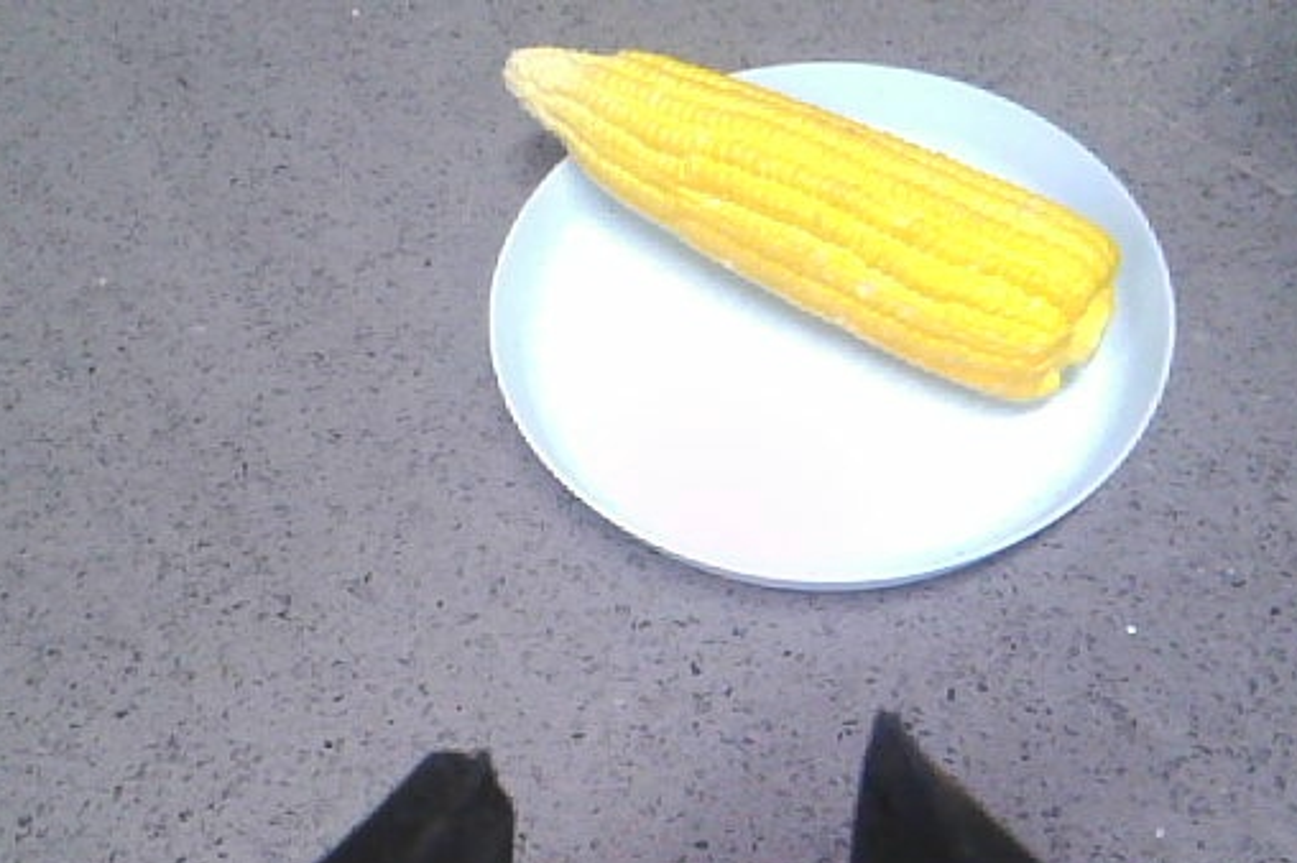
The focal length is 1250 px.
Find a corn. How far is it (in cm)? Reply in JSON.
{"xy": [948, 266], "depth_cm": 31.1}
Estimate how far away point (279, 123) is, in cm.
42.2
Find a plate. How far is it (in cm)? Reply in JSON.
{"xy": [767, 448], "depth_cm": 33.6}
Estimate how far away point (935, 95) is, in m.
0.381
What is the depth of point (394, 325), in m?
0.372
